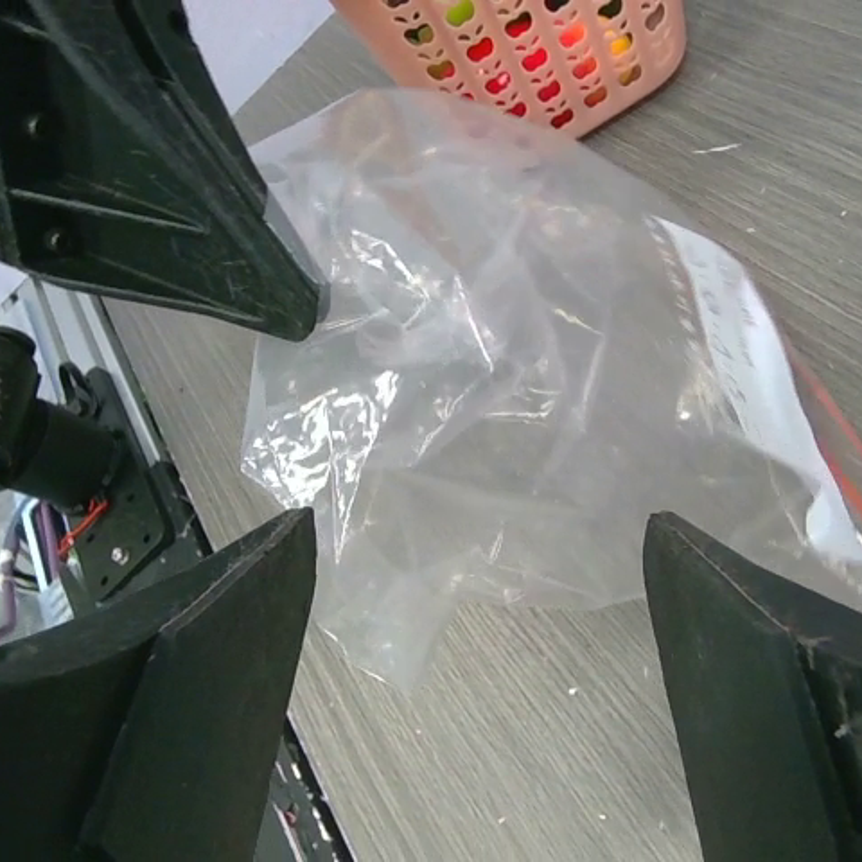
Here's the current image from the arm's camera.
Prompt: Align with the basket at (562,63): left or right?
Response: Right.

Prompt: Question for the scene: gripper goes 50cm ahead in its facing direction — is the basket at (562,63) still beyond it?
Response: No.

